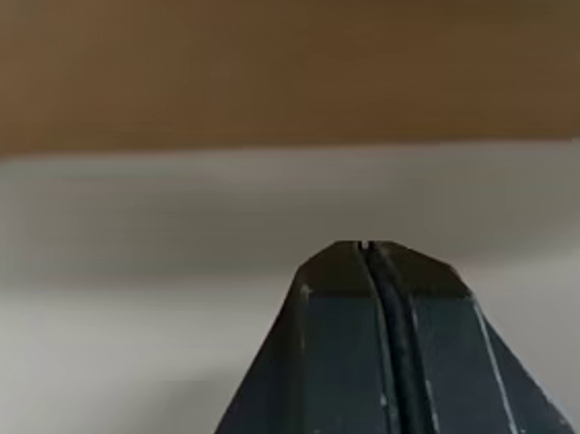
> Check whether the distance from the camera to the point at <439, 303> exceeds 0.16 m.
No
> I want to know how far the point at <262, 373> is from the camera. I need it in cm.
7.1 cm
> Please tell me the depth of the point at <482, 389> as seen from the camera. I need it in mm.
64 mm
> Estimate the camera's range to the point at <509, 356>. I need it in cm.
6.9 cm
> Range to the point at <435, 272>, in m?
0.079 m
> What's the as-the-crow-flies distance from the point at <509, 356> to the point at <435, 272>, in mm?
13 mm
